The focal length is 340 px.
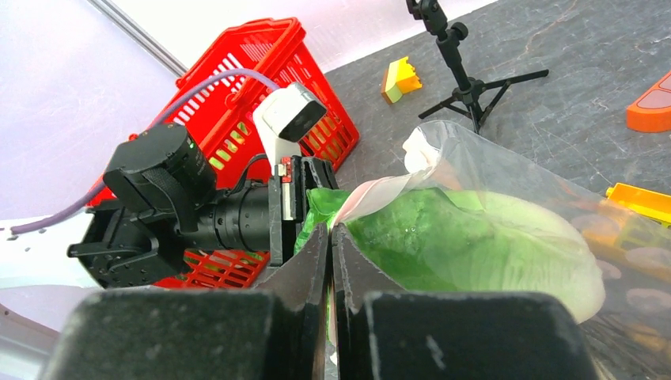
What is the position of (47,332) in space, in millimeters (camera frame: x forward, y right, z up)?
(447, -377, -185)

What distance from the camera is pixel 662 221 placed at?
0.29m

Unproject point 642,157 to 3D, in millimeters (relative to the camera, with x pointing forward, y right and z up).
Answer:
(351, 320, 35)

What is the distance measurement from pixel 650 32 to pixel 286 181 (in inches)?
19.31

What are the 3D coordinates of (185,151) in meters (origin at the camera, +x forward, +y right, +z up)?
(0.250, -0.109, 0.029)

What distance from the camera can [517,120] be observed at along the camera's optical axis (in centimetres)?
46.2

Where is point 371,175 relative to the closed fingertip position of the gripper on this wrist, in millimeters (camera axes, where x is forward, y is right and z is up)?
(424, 65, 43)

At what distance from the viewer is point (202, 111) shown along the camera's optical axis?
709mm

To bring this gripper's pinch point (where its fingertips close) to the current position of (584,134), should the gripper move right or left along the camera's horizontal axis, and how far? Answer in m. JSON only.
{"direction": "right", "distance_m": 0.296}

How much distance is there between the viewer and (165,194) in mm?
251

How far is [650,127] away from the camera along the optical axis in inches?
13.96

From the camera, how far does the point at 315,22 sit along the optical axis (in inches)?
31.39

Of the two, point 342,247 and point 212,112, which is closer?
point 342,247

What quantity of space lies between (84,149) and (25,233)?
2.101 feet

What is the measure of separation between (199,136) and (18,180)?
40.0 cm

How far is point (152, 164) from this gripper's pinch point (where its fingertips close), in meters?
0.16

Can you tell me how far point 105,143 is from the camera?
86.1 cm

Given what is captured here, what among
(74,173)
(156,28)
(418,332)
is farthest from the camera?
(156,28)

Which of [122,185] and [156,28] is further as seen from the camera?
[156,28]

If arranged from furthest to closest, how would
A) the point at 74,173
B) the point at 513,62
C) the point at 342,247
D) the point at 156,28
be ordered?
1. the point at 156,28
2. the point at 74,173
3. the point at 513,62
4. the point at 342,247

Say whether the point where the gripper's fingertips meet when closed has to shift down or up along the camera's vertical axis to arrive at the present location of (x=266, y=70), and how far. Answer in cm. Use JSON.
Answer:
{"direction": "up", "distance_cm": 17.9}

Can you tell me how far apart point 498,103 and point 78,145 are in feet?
2.99

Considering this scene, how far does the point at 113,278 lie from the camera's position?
298 mm

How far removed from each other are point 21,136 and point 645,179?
3.512 feet

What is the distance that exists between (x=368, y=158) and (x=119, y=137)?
689 millimetres

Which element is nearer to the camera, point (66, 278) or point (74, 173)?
point (66, 278)

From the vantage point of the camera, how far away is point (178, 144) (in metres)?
0.25
